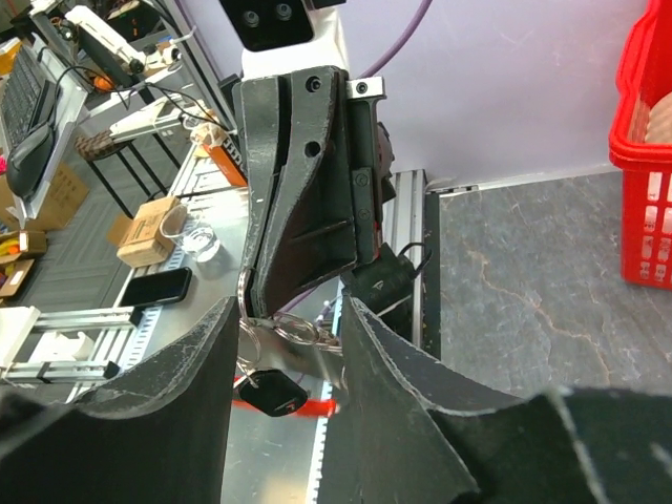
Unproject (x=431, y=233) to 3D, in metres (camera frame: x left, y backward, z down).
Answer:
(-0.150, -0.741, -0.029)

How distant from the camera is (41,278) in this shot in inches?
94.46

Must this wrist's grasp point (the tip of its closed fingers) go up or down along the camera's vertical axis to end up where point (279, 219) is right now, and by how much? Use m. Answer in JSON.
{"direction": "up", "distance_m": 0.032}

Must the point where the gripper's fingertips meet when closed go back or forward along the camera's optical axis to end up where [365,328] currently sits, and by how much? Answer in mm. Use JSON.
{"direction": "back", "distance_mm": 36}

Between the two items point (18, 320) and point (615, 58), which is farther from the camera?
point (18, 320)

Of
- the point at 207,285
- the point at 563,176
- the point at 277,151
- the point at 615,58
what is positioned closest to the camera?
the point at 277,151

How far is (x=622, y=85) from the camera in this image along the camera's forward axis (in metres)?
0.468

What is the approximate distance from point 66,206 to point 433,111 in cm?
274.5

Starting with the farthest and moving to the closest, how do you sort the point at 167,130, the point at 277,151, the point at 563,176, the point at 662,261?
the point at 167,130
the point at 563,176
the point at 662,261
the point at 277,151

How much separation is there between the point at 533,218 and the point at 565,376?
0.249 meters

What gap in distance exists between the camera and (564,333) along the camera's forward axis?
57.5 centimetres

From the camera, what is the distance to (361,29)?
65.1 cm

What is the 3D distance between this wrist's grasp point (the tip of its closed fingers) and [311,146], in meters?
0.091

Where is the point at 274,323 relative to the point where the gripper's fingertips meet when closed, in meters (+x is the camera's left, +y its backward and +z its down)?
(0.009, -0.032, 0.011)

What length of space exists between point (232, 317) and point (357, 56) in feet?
2.100

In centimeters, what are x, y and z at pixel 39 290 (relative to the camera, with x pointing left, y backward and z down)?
(163.0, -233.9, 21.1)

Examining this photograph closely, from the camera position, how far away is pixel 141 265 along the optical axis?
0.895 m

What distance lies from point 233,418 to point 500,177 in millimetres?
599

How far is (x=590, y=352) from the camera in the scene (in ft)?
1.811

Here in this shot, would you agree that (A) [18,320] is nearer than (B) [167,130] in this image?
Yes

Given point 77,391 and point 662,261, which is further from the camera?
point 77,391

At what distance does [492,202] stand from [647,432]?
0.748 metres

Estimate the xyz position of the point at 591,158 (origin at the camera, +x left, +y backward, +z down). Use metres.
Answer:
(-0.403, -0.751, -0.149)

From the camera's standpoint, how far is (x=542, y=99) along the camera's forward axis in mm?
702

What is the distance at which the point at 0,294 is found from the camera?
2333 millimetres

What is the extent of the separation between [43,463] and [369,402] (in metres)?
0.067

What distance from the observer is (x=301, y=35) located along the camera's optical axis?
0.230 m
